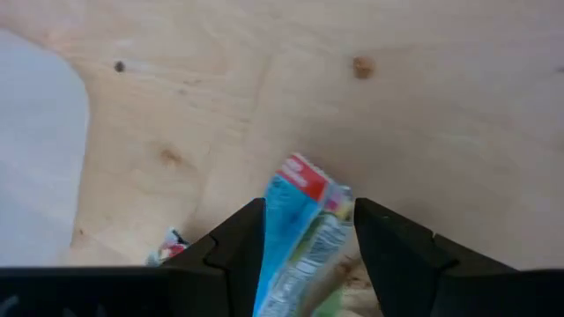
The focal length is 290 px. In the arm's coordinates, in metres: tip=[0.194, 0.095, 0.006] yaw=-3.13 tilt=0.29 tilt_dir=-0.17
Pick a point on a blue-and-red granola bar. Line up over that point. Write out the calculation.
Blue-and-red granola bar: at (302, 220)
Spot straight below the gripper: (313, 203)
Gap right in the image ≈ -0.004 m
Gap up in the image ≈ -0.007 m
Image right, in the arm's axes = (cos(yaw), sin(yaw)) = (cos(-3.13), sin(-3.13)) = (-1.000, -0.012)
Image up, in the arm's axes = (-sin(yaw), cos(yaw)) = (0.012, -1.000)
Move = gap right × image right + gap up × image up = -0.004 × (-1.000, -0.012) + (-0.007) × (0.012, -1.000) = (0.004, 0.007) m
New position = tip + move = (0.194, 0.095) + (0.004, 0.007) = (0.198, 0.102) m
Length of the move = √(0.004² + 0.007²) = 0.008 m
Already lined up (within 0.02 m)? 0.008 < 0.02, so yes
